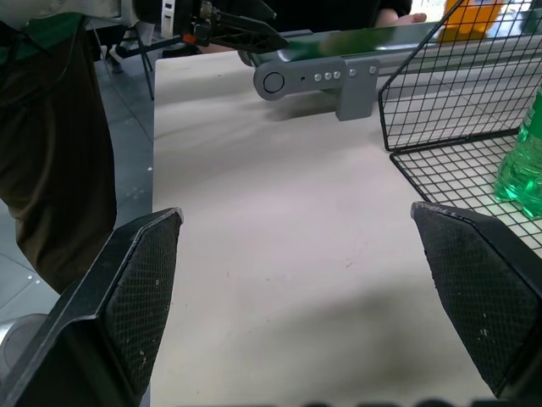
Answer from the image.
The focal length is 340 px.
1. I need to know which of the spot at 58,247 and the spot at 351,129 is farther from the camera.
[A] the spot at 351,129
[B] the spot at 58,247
B
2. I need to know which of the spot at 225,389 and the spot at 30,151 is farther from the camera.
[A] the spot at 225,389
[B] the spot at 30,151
B
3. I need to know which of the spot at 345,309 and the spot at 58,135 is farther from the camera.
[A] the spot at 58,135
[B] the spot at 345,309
A
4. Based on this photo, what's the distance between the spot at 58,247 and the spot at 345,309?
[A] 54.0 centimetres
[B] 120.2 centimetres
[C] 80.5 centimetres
C
